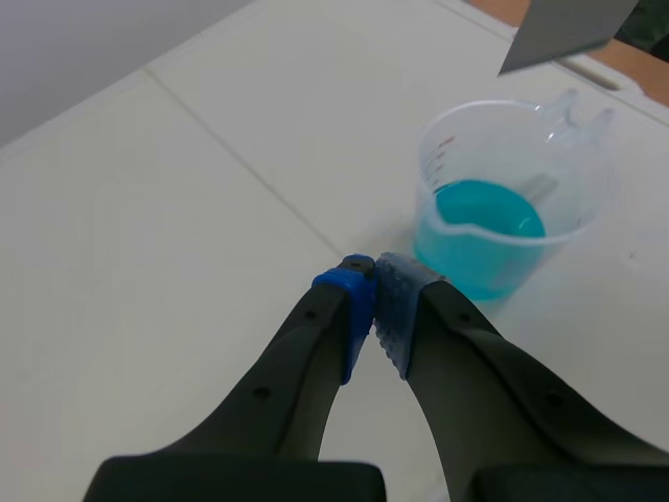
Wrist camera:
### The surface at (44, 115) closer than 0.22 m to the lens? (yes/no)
no

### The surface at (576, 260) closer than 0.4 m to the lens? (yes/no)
yes

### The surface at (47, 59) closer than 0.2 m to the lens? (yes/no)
no

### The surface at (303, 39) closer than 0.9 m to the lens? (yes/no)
yes

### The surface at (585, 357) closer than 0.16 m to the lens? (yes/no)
no

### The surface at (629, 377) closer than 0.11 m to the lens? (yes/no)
no

